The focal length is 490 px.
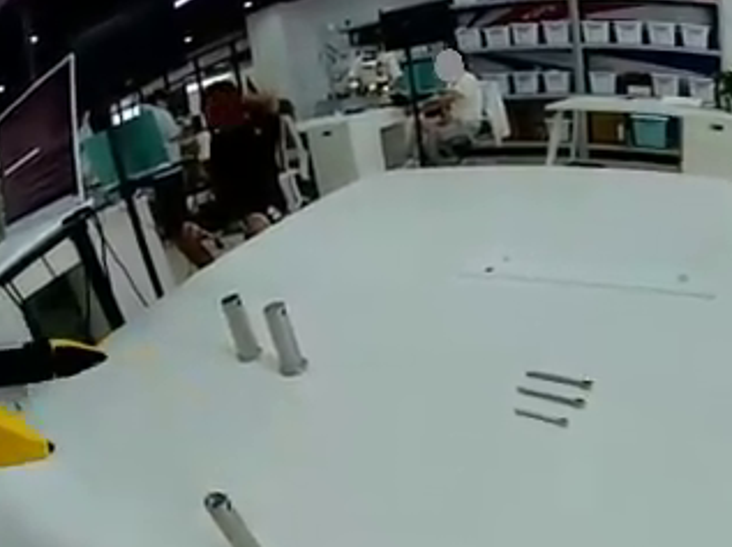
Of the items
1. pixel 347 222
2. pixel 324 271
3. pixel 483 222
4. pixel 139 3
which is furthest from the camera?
pixel 139 3

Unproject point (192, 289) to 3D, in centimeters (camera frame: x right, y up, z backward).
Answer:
(-26.2, -1.6, -70.9)

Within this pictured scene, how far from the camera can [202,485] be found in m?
0.32

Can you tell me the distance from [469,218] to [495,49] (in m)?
4.83

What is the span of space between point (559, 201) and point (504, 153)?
4066 mm

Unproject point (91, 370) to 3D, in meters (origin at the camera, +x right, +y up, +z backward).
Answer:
(-0.350, -0.103, -0.540)

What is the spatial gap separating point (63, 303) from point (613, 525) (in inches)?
97.74

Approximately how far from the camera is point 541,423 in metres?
0.30

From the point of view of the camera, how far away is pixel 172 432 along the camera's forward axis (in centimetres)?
38.4

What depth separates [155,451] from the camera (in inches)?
14.32

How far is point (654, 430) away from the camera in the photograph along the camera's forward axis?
270 mm

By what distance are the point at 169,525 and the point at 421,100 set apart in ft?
13.24

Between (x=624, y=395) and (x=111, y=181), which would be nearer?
(x=624, y=395)

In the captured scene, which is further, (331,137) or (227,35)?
(227,35)

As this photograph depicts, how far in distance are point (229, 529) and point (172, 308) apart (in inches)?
19.53

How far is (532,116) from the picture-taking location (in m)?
4.86

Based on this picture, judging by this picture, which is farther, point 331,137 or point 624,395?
point 331,137

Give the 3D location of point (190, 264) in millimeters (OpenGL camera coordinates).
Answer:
(-953, 81, -2554)

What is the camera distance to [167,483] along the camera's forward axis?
324 mm

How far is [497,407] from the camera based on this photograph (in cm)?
32.9

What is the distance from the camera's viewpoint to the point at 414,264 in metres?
0.61

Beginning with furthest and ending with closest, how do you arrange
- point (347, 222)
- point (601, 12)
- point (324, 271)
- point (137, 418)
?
1. point (601, 12)
2. point (347, 222)
3. point (324, 271)
4. point (137, 418)

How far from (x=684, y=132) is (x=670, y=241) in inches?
89.37
